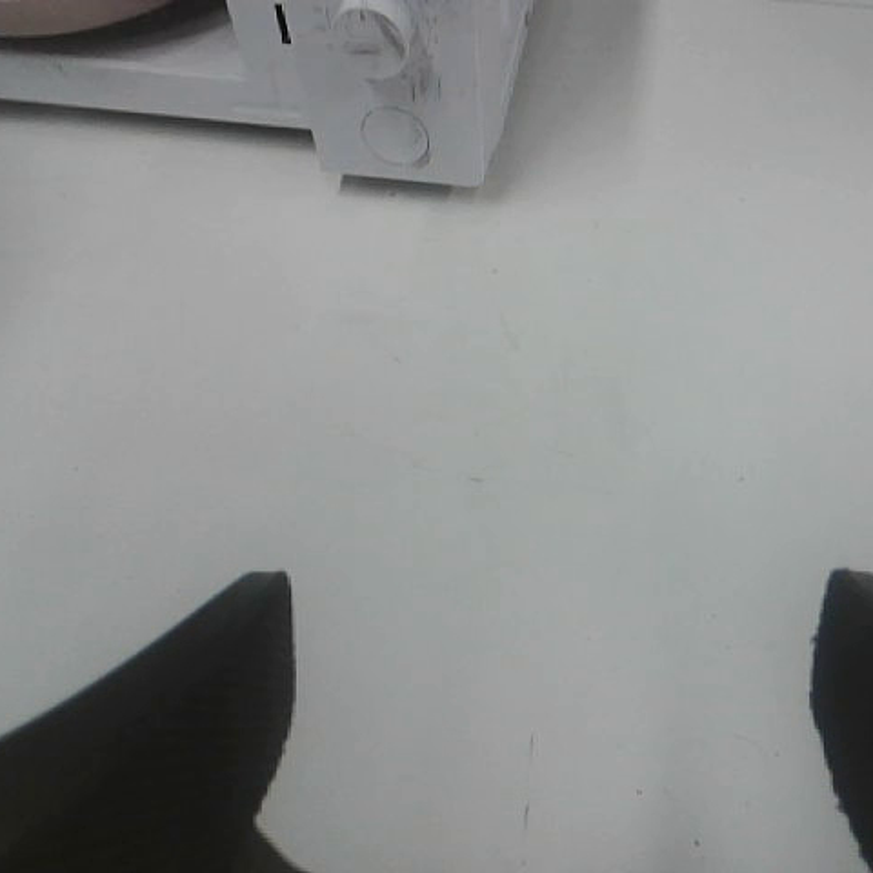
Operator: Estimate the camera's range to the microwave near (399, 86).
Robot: 458 mm
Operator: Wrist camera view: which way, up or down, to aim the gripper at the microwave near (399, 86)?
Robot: Up
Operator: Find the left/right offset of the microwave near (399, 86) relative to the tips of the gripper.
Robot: Left 72 mm
